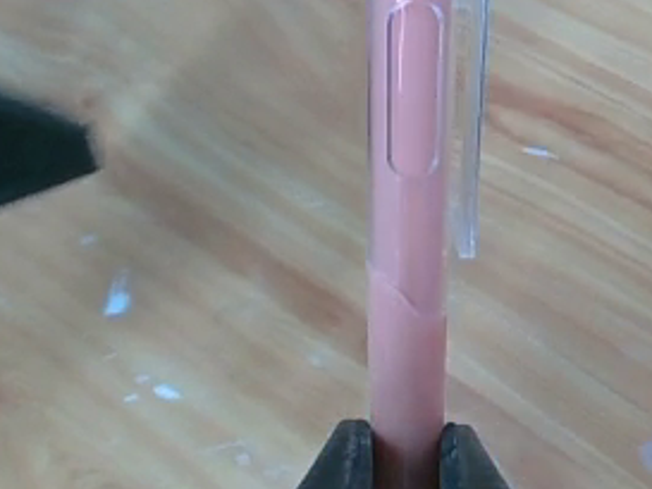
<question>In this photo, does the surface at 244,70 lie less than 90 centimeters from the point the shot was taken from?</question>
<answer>Yes</answer>
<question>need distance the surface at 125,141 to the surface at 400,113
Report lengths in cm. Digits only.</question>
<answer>26.7</answer>
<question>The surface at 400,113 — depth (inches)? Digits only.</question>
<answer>4.6</answer>
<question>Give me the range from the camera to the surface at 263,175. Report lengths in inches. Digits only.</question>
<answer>13.5</answer>
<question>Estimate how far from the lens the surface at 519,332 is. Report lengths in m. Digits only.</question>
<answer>0.292</answer>
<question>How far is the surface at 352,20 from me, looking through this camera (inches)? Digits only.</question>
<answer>14.0</answer>
